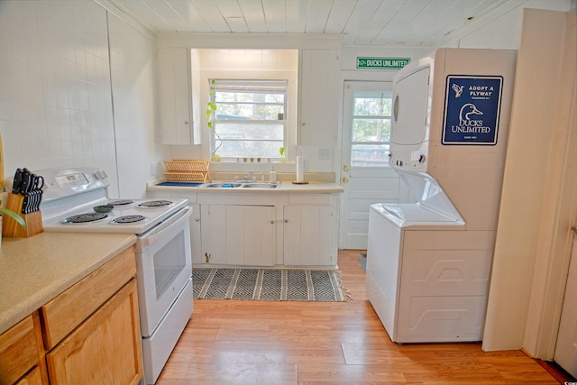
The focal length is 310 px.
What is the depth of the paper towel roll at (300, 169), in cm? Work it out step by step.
Edge pixels: (300, 155), (300, 183)
True size: about 30.2 cm
Size in the image = 183 - 155 = 28 px
Depth = focal length * true size / size in the image = 310 * 30.2 / 28 = 334.4 cm
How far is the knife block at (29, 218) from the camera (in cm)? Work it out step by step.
Edge pixels: (20, 194), (20, 238)
True size: about 19.9 cm
Size in the image = 238 - 194 = 44 px
Depth = focal length * true size / size in the image = 310 * 19.9 / 44 = 140.2 cm
